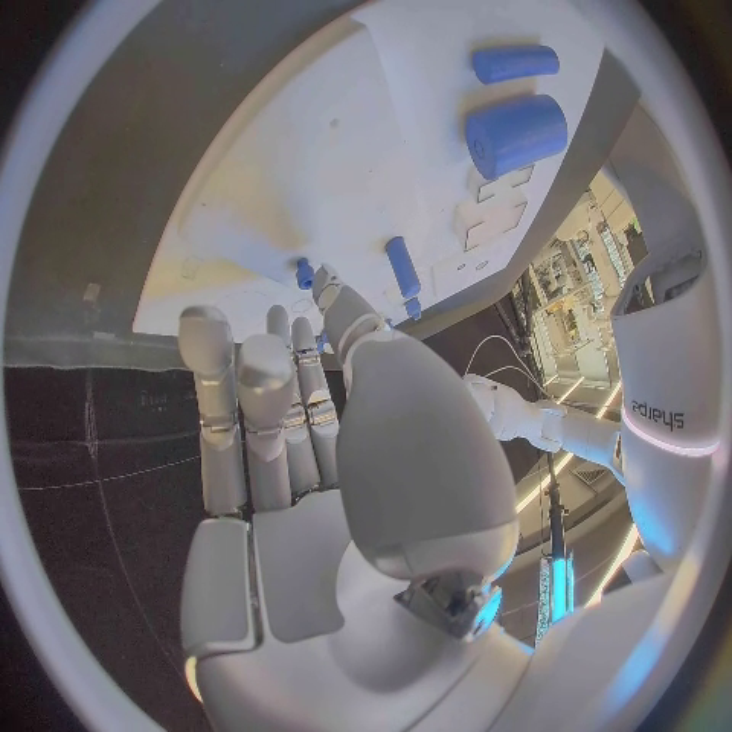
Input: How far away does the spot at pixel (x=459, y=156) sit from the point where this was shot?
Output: about 0.100 metres
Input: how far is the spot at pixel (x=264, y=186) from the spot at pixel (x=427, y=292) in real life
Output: about 0.275 metres
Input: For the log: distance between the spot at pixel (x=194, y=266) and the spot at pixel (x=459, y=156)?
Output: about 0.190 metres
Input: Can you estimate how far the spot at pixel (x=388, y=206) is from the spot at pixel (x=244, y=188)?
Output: about 0.093 metres
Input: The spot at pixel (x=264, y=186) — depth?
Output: about 0.080 metres
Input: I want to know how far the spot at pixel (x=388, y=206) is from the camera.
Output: about 0.126 metres
